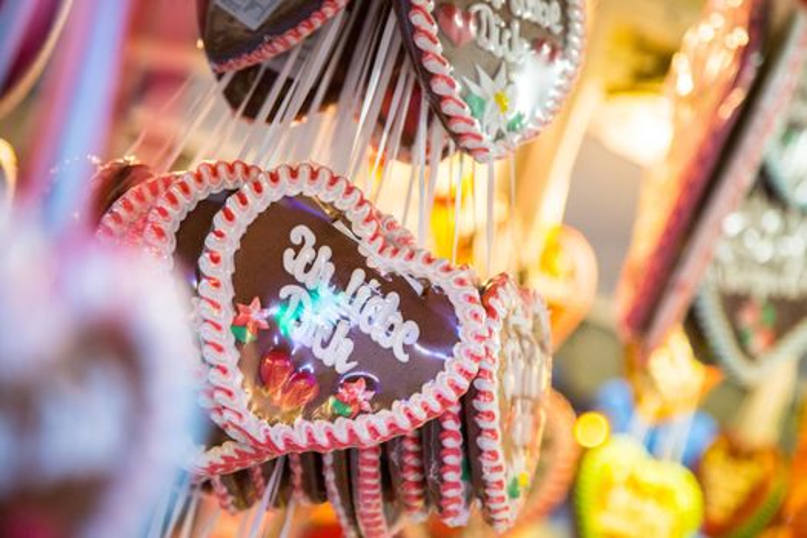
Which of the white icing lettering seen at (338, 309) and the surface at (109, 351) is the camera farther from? the white icing lettering seen at (338, 309)
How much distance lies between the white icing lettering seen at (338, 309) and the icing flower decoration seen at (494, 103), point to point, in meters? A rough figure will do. 0.14 m
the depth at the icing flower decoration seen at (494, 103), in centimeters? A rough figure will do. 81 cm
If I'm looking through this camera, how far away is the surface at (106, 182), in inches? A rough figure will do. 31 in
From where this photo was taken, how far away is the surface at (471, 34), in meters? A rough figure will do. 0.80 m
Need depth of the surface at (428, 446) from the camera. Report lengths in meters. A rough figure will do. 0.80 m
